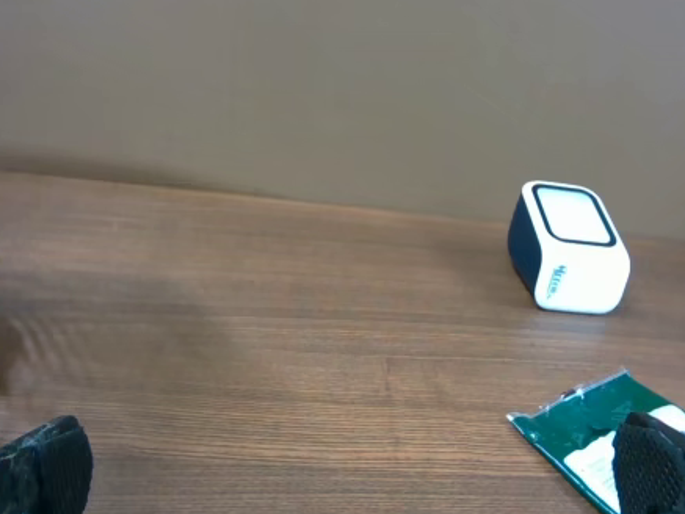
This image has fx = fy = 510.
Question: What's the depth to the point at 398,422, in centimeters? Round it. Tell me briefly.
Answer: From the viewpoint of this photo, the point at 398,422 is 33cm away.

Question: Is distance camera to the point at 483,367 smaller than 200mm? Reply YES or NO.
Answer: NO

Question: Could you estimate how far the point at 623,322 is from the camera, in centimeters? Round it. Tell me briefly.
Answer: From where the picture was taken, the point at 623,322 is about 47cm away.

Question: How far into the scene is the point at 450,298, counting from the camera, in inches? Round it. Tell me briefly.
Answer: The camera sees the point at 450,298 at a depth of 19in.

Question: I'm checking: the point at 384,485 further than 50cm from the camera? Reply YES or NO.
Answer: NO

